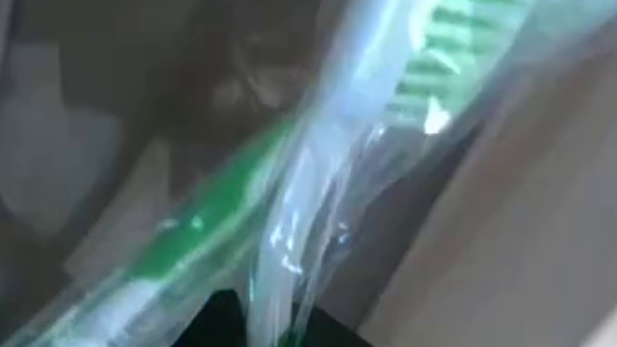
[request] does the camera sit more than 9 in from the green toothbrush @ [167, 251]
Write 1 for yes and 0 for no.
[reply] 0
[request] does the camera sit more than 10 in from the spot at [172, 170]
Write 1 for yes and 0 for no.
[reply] 0
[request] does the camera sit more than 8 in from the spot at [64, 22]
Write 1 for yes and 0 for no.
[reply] 0
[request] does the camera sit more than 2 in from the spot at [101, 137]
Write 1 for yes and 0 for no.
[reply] 1
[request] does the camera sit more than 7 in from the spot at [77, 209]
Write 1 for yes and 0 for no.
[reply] 0
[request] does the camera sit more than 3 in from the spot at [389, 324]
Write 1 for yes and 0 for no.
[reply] 1
